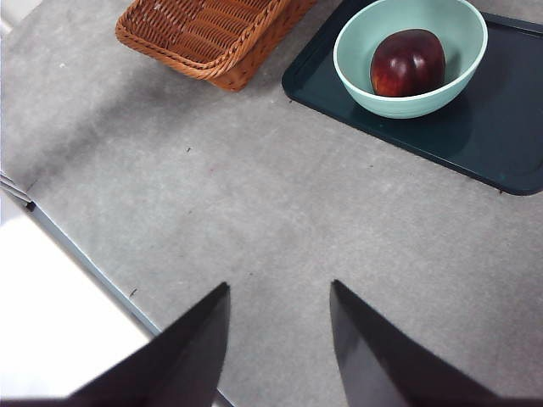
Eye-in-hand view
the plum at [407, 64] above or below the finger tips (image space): Above.
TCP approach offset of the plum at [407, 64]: 225 millimeters.
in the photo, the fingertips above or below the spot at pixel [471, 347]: Above.
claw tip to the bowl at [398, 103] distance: 223 millimeters.
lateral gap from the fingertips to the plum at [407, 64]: Right 104 millimeters.
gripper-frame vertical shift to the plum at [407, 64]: Up 64 millimeters.
